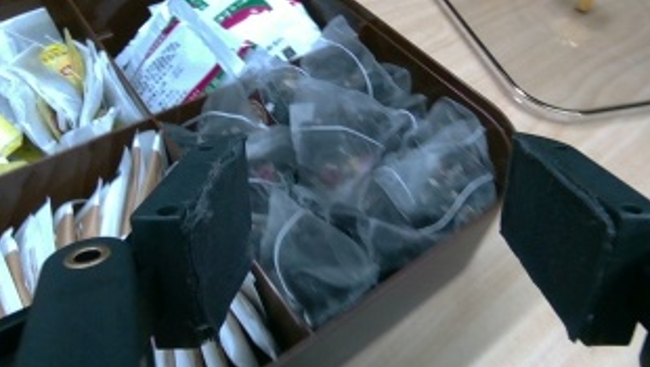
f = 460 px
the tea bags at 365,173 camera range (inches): 7
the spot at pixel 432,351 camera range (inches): 8
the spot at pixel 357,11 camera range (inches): 10
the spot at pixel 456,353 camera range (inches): 8
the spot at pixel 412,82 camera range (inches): 9
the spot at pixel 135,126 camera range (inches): 8
